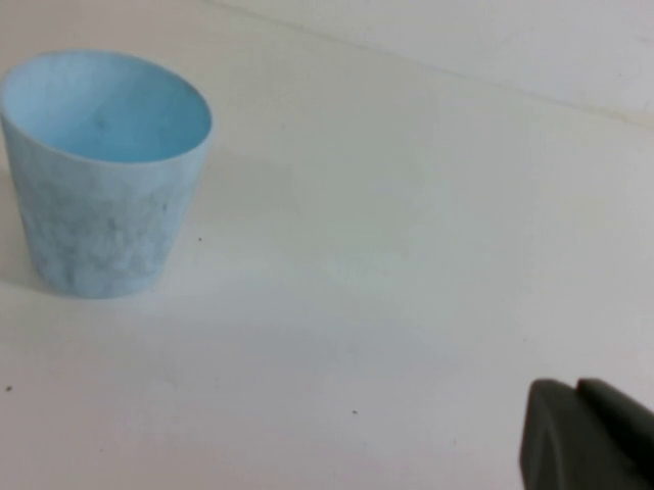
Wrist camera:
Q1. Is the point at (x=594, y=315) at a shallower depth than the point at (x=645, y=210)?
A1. yep

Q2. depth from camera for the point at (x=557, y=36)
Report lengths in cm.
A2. 54.6 centimeters

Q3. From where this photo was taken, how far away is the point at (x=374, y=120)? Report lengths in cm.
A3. 45.9 centimeters

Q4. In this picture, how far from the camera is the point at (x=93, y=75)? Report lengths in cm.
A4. 25.4 centimeters

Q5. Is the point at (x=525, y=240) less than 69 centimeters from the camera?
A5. yep

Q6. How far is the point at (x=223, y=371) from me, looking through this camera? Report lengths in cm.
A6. 26.5 centimeters

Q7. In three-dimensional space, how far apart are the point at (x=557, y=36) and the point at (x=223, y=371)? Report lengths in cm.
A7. 45.0 centimeters

